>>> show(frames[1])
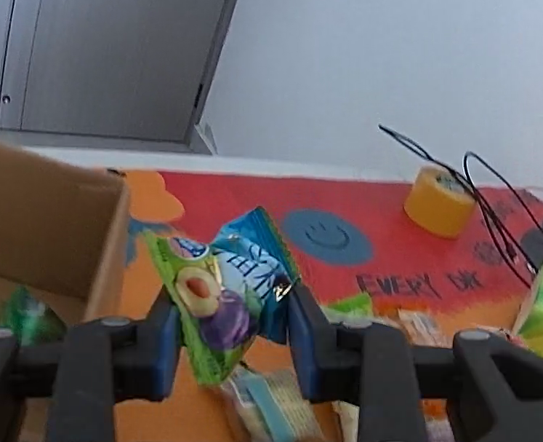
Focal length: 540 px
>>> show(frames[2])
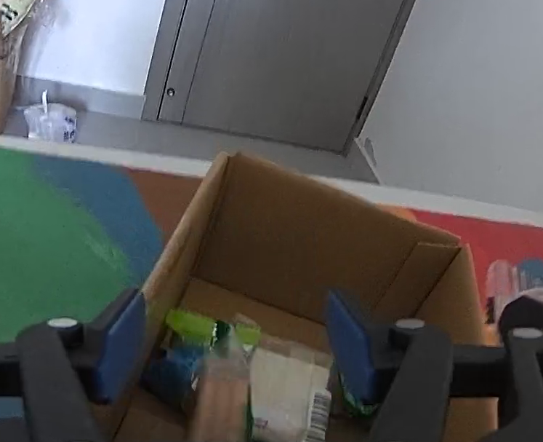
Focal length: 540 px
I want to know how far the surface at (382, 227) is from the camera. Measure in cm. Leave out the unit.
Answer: 31.5
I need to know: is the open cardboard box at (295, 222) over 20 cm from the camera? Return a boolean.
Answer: true
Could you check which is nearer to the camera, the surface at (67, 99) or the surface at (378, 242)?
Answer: surface at (378, 242)
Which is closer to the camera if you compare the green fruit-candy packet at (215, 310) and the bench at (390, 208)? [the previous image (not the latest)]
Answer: green fruit-candy packet
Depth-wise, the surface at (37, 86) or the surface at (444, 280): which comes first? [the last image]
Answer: surface at (444, 280)
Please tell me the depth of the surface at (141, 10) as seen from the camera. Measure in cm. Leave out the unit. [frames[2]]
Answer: 171.7
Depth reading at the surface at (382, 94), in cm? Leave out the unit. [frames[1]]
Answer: 127.7
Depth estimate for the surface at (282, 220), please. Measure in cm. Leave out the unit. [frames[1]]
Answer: 53.2
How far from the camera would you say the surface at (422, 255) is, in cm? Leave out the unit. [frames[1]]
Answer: 55.9
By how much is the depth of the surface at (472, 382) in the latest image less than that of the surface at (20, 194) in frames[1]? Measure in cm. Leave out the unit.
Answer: 19.5
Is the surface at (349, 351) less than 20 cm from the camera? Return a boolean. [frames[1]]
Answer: true
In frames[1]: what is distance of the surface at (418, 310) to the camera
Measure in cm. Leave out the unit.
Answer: 47.5
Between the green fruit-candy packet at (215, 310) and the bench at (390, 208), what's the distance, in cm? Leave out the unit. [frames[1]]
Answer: 52.0
